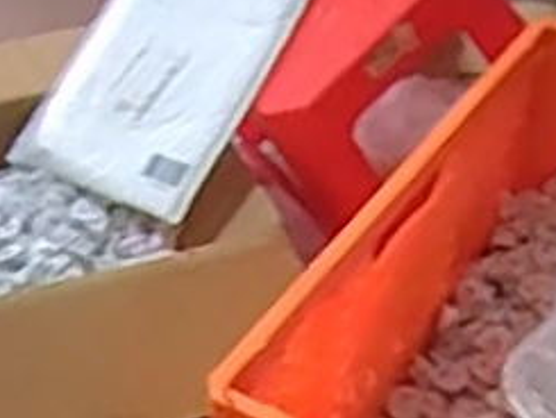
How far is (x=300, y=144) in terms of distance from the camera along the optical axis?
4.058 ft

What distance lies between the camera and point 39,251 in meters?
1.21

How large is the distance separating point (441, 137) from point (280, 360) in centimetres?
26.0

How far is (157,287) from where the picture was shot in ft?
3.78

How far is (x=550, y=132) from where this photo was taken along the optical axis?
128.8cm

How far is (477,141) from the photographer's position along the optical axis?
3.789 ft

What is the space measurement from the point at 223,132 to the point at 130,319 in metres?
0.20

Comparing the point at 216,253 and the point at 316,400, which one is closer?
the point at 316,400

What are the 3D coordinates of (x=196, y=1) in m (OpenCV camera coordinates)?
(-0.078, -0.198, 1.259)

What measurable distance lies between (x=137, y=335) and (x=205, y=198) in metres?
0.15

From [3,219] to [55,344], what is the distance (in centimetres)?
16.1

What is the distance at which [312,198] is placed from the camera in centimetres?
126.9

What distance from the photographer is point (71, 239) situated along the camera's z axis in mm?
1227

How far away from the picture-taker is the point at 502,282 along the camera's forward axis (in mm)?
1292

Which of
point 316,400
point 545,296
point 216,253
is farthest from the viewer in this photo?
point 545,296

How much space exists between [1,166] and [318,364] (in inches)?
18.04

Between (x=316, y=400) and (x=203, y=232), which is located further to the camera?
(x=203, y=232)

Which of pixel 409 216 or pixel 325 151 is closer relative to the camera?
pixel 409 216

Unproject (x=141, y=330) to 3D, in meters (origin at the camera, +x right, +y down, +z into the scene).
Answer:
(-0.118, 0.105, 1.133)

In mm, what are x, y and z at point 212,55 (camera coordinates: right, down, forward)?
(-62, -144, 1243)

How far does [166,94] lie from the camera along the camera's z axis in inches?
49.17

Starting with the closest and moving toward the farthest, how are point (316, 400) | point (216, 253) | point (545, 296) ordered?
point (316, 400) < point (216, 253) < point (545, 296)

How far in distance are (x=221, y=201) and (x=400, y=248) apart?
0.20 meters
